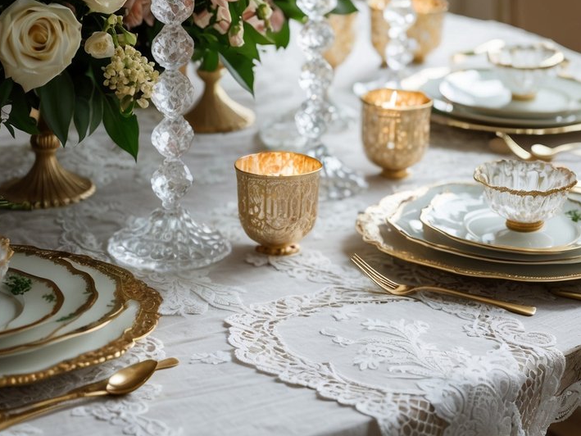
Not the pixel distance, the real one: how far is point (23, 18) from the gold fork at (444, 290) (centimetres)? Approximately 43.3 cm
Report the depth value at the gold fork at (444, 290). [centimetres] Approximately 150.9 cm
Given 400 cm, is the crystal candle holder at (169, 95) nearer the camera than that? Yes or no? Yes
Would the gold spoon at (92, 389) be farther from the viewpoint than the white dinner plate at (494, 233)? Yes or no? No
